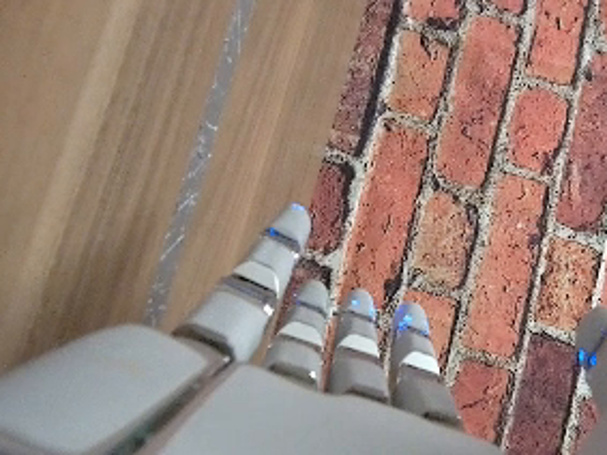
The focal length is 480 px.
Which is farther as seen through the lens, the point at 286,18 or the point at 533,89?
the point at 533,89

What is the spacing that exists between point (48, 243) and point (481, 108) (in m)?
0.44

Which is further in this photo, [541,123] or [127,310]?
[541,123]

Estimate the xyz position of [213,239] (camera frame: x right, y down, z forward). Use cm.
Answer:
(-4.7, 0.8, 29.5)

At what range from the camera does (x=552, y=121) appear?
1.583 feet

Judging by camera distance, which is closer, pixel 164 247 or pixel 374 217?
pixel 164 247

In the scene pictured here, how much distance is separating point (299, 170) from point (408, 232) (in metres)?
0.14

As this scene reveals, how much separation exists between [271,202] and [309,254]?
0.13m

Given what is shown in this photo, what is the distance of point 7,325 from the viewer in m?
0.17

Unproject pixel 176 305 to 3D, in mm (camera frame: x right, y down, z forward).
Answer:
(-62, 39, 270)

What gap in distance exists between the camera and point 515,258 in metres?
0.47

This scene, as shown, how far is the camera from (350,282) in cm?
49.5

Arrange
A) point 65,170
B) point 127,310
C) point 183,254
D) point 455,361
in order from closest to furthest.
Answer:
point 65,170 < point 127,310 < point 183,254 < point 455,361

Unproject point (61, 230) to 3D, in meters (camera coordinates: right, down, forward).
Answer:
(-0.073, 0.002, 0.178)

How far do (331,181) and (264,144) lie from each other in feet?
0.61

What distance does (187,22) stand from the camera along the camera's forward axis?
8.57 inches

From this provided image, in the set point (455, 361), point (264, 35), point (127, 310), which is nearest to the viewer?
point (127, 310)

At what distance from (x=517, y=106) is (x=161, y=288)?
411mm

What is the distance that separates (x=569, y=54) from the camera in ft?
1.61

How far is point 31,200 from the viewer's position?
16.4 centimetres

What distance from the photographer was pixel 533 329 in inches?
17.76

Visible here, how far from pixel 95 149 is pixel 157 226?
5.4cm

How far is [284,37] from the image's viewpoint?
0.33 metres
